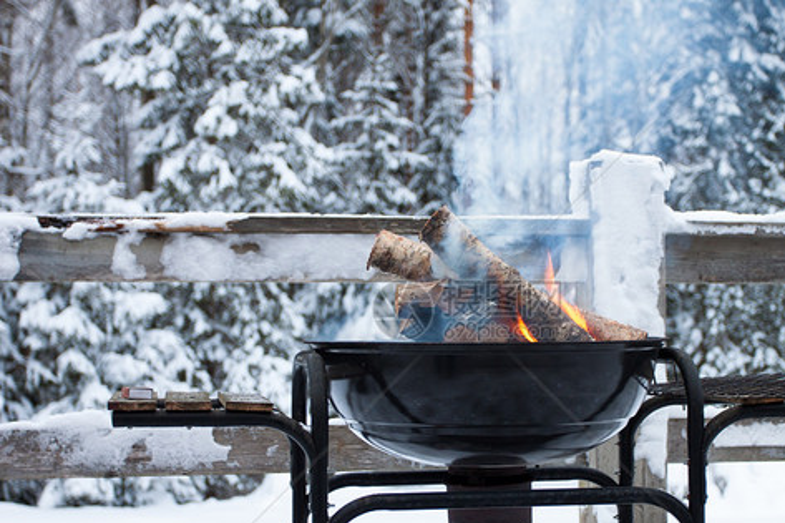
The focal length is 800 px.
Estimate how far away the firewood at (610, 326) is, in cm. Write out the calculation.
Edges: (583, 314), (647, 337)
Real size ≈ 12.8 cm
Size in pixels = √((647 − 583)² + (337 − 314)²) = 68 px
Depth = focal length × real size / size in pixels = 800 × 12.8 / 68 = 150.6 cm
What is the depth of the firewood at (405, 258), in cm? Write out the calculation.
Edges: (368, 256), (435, 277)
Real size ≈ 12.7 cm
Size in pixels = √((435 − 368)² + (277 − 256)²) = 70 px
Depth = focal length × real size / size in pixels = 800 × 12.7 / 70 = 145.1 cm
